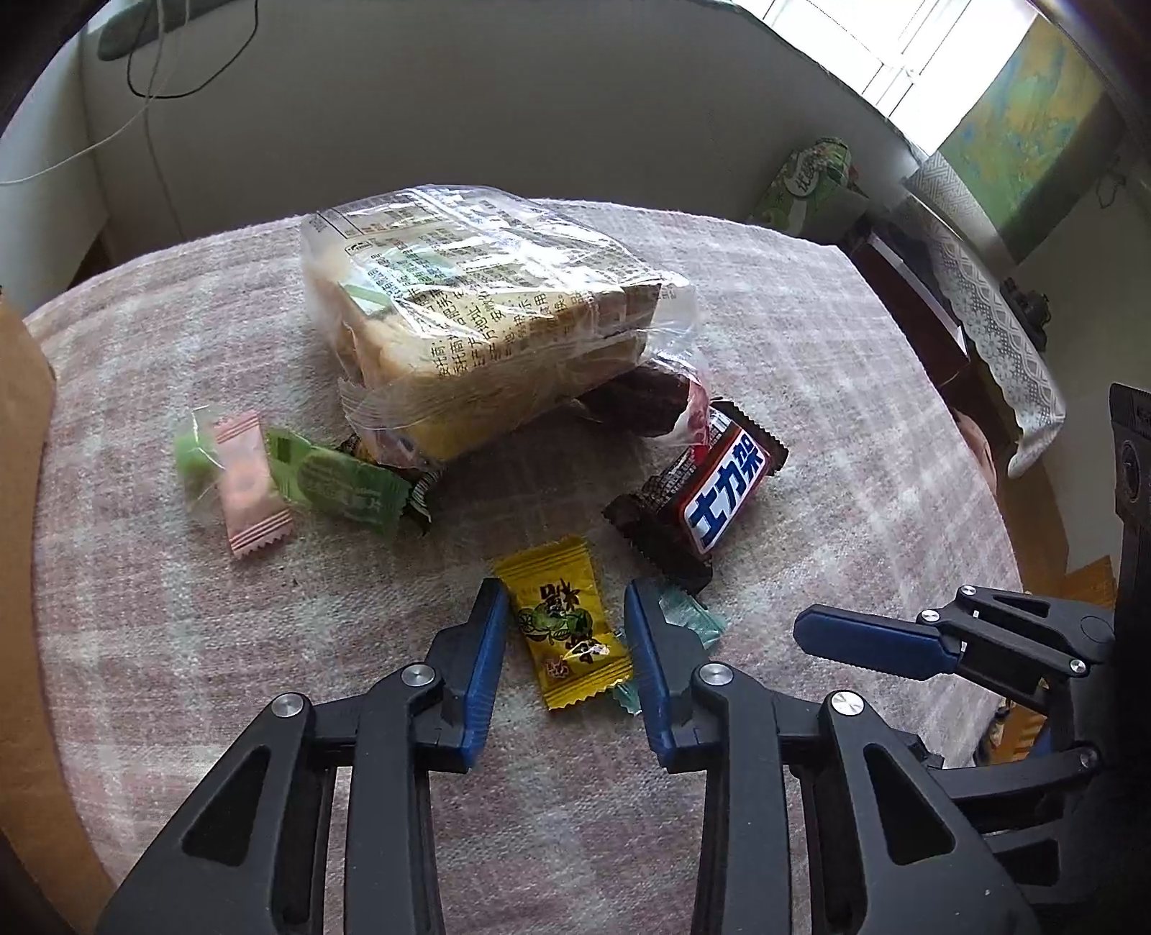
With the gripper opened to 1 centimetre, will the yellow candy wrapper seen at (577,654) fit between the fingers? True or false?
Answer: false
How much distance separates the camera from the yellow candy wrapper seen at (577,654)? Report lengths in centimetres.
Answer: 11.5
